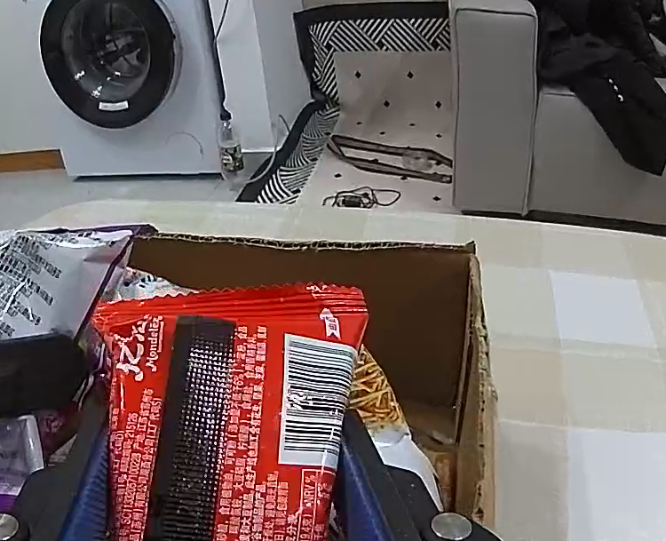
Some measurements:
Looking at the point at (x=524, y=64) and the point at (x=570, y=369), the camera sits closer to the point at (x=570, y=369).
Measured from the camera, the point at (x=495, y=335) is 366 mm away.
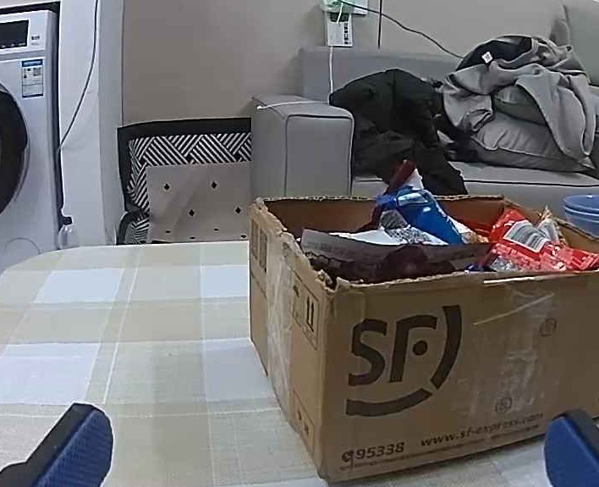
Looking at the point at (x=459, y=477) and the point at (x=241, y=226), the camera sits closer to the point at (x=459, y=477).
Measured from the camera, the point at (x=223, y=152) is 2325 mm away.
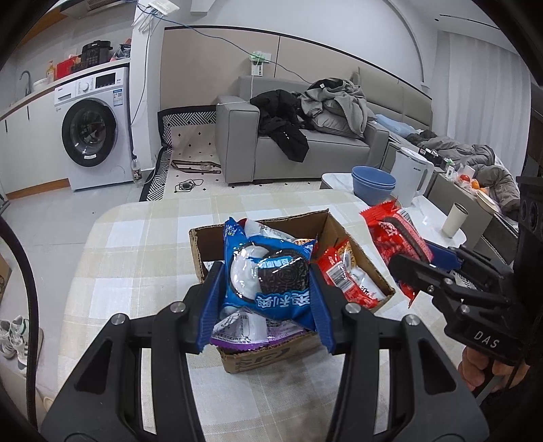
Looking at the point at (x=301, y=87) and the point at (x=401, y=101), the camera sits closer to the point at (x=301, y=87).
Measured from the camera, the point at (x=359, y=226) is 496 mm away.
